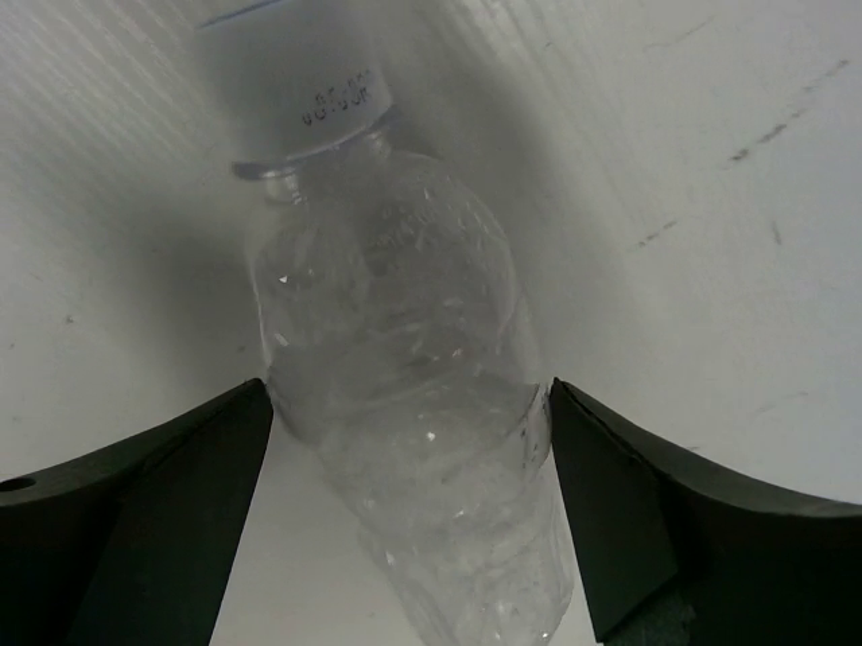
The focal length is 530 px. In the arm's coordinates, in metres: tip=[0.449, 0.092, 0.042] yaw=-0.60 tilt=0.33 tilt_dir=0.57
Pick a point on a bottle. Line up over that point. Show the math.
Bottle: at (402, 355)
Where the gripper would land: (408, 382)
Offset right in the image ≈ -0.001 m
Offset up in the image ≈ 0.007 m
Image right, in the arm's axes = (cos(yaw), sin(yaw)) = (cos(-0.60), sin(-0.60)) = (0.825, -0.565)
Image up, in the arm's axes = (-sin(yaw), cos(yaw)) = (0.565, 0.825)
Move = offset right * image right + offset up * image up = -0.001 * (0.825, -0.565) + 0.007 * (0.565, 0.825) = (0.003, 0.006) m
New position = tip + move = (0.449, 0.092) + (0.003, 0.006) = (0.452, 0.098) m
Length of the move = sqrt(0.003^2 + 0.006^2) = 0.007 m
Lined up before the move (within 0.02 m)? 0.007 < 0.02, so yes
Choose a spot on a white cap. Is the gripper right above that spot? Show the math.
White cap: at (291, 67)
Where the gripper would land: (408, 382)
Offset right in the image ≈ -0.024 m
Offset up in the image ≈ 0.079 m
Image right, in the arm's axes = (cos(yaw), sin(yaw)) = (cos(-0.60), sin(-0.60)) = (0.825, -0.565)
Image up, in the arm's axes = (-sin(yaw), cos(yaw)) = (0.565, 0.825)
Move = offset right * image right + offset up * image up = -0.024 * (0.825, -0.565) + 0.079 * (0.565, 0.825) = (0.025, 0.079) m
New position = tip + move = (0.449, 0.092) + (0.025, 0.079) = (0.474, 0.171) m
Length of the move = sqrt(0.025^2 + 0.079^2) = 0.083 m
Lined up (within 0.02 m)? 0.083 >= 0.02, so no
